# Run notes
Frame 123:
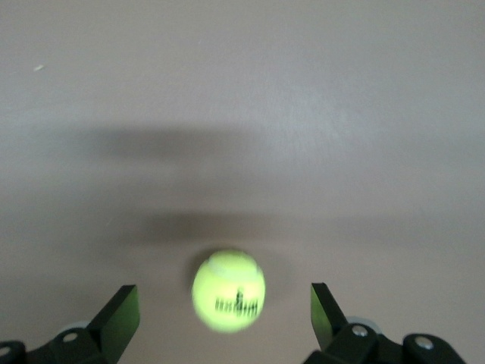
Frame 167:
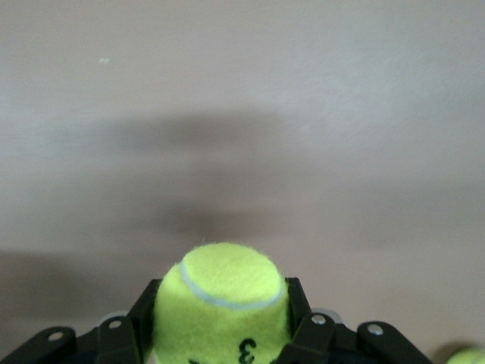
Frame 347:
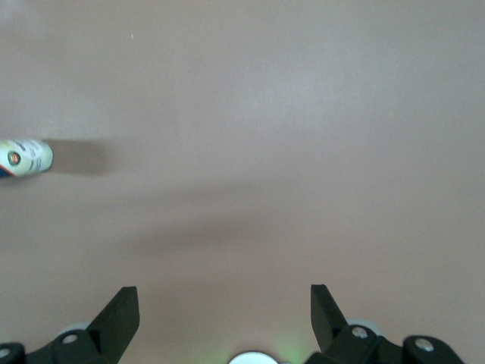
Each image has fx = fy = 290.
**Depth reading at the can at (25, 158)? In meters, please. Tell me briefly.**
The camera depth at the can at (25, 158) is 0.563 meters.

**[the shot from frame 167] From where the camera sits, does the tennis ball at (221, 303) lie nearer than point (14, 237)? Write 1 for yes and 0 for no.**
1

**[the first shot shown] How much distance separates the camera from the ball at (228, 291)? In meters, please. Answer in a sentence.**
The distance from the camera to the ball at (228, 291) is 0.252 meters.

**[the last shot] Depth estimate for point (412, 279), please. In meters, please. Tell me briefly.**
From the lens, point (412, 279) is about 0.676 meters away.

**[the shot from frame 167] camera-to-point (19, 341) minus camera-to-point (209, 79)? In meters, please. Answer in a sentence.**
With point (209, 79) set to zero depth, point (19, 341) sits at 0.080 meters.

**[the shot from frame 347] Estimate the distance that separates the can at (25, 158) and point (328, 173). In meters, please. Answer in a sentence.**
Taking depth into account, the can at (25, 158) and point (328, 173) are 0.613 meters apart.

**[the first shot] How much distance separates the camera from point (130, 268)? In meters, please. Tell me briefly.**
The z-distance from the camera to point (130, 268) is 0.310 meters.

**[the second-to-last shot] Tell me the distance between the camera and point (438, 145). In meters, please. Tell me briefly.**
Along the camera's viewing axis, point (438, 145) is 0.265 meters out.

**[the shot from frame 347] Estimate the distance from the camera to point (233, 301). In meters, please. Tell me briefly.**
The camera is separated from point (233, 301) by 0.705 meters.

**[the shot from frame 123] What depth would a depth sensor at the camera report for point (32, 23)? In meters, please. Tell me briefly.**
The camera sees point (32, 23) at a depth of 0.267 meters.

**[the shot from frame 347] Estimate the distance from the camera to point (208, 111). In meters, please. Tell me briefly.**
Point (208, 111) appears at a camera distance of 0.631 meters.

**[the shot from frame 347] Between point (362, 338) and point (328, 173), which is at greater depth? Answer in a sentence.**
Given point (362, 338) and point (328, 173), the farther one from the lens is point (328, 173).

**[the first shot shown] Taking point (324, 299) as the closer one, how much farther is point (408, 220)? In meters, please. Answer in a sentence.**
The depth of point (408, 220) exceeds that of point (324, 299) by 0.181 meters.

